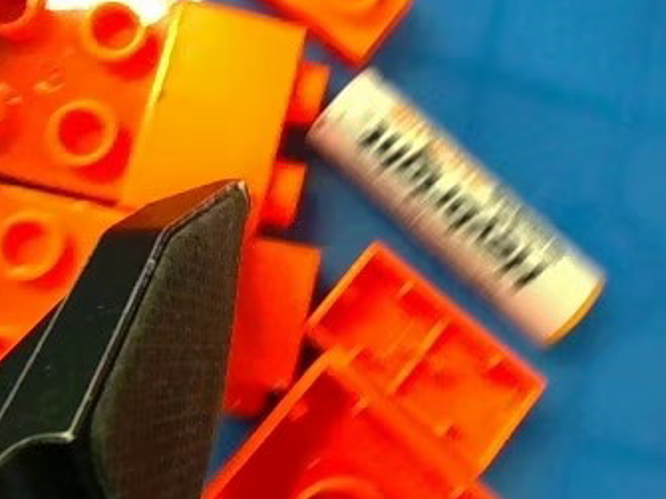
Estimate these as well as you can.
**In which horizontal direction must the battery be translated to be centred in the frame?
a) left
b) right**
a

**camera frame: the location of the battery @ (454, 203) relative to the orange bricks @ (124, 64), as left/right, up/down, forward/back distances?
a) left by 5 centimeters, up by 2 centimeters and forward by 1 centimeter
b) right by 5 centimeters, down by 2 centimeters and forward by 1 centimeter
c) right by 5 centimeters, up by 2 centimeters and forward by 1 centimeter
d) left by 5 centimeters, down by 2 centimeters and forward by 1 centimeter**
b

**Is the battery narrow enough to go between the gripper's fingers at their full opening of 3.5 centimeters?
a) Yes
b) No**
a

